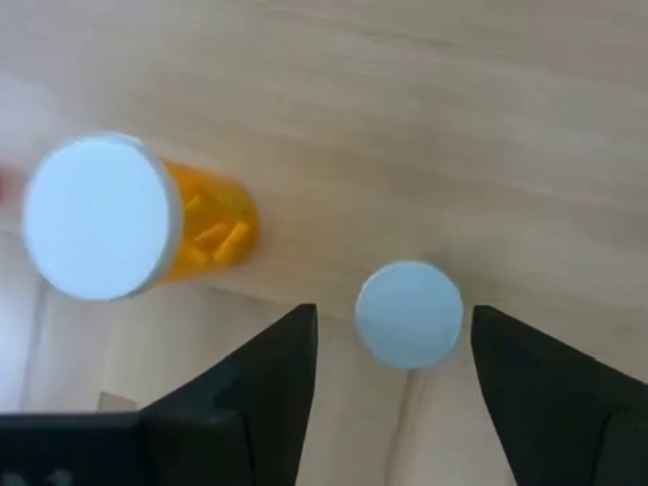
distance from camera to the small white-capped greenish bottle at (409, 313)? Report lengths in mm. Leave out the unit.
104

distance from camera to the spot at pixel (189, 204)? Report lengths in mm. Leave out the unit.
132

distance from camera to the white cap at (104, 215)? Report lengths in mm. Leave out the unit.
117

distance from camera to the spot at pixel (490, 153)? Report lengths in mm. Leave out the unit.
156

distance from camera to the spot at pixel (533, 147)? Report lengths in mm. Leave out the unit.
153

